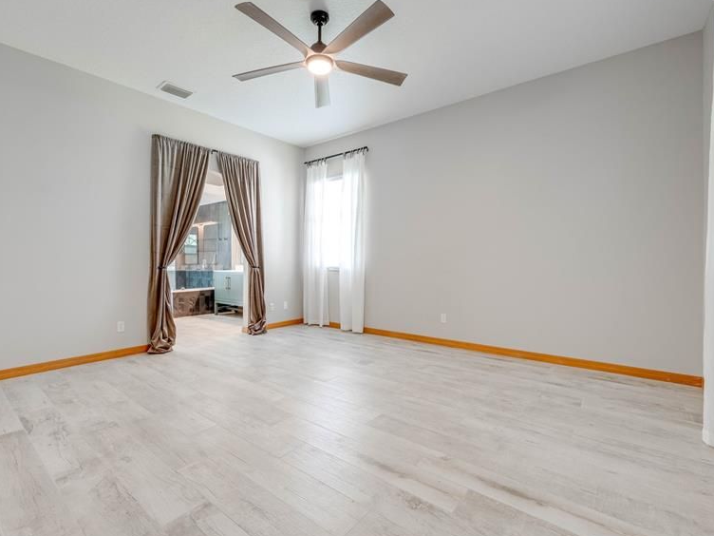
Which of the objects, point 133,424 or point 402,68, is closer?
point 133,424

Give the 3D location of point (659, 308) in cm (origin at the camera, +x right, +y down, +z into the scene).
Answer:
(265, 35, 312)

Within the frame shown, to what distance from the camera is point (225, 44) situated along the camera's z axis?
3.11 metres

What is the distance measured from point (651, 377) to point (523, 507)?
248cm

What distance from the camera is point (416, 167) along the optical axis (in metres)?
4.72

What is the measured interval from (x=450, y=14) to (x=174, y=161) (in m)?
3.35

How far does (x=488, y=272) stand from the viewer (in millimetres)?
4097

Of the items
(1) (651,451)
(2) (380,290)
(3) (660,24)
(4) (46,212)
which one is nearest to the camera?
(1) (651,451)

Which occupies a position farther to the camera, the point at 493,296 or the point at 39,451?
the point at 493,296

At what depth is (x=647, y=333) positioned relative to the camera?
125 inches

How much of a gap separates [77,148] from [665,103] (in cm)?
550

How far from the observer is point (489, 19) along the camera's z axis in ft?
9.16

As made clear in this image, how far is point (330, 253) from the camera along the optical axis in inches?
225

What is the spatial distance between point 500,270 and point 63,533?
154 inches

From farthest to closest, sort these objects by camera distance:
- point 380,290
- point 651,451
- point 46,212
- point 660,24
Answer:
point 380,290 > point 46,212 > point 660,24 > point 651,451

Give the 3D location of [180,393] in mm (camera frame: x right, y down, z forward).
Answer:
(-1380, 984, 2846)

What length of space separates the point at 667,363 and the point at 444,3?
11.3 ft

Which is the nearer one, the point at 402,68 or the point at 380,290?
the point at 402,68

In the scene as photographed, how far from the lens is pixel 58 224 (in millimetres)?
3514

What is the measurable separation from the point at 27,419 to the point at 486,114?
487 centimetres

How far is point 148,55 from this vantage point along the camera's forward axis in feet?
10.8

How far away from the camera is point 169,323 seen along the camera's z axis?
421cm

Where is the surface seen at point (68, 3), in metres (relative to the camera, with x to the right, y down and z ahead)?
(-2.12, -1.95, 2.65)
